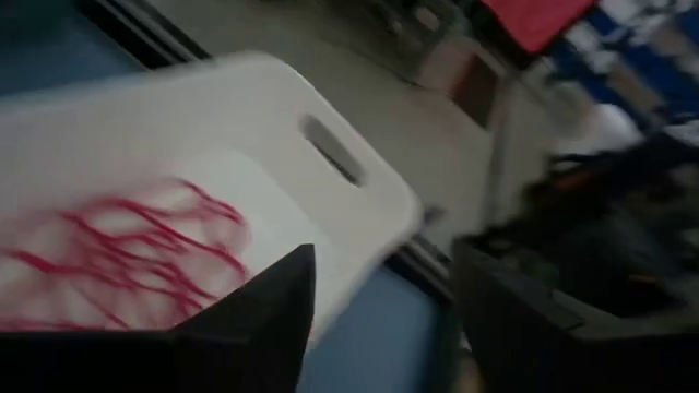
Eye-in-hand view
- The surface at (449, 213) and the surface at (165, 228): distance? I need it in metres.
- ~1.84 meters
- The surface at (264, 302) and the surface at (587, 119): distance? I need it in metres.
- ~3.71 meters
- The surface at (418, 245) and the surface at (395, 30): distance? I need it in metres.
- ~2.68 meters
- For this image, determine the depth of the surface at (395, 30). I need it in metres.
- 2.63 meters from the camera.
